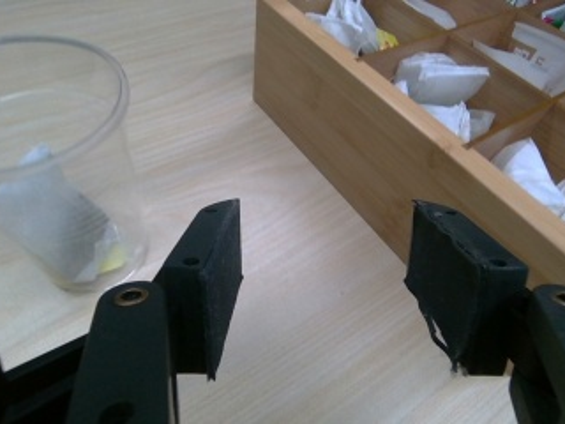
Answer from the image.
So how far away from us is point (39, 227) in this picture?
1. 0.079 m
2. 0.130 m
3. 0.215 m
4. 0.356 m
2

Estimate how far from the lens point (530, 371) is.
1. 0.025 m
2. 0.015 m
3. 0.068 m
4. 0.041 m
3

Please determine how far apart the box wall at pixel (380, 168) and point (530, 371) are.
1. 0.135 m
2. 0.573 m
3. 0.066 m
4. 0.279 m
1

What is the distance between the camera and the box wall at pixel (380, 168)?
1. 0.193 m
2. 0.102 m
1

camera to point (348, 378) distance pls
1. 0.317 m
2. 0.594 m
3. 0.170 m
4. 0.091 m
3

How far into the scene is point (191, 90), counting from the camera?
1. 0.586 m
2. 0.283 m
2

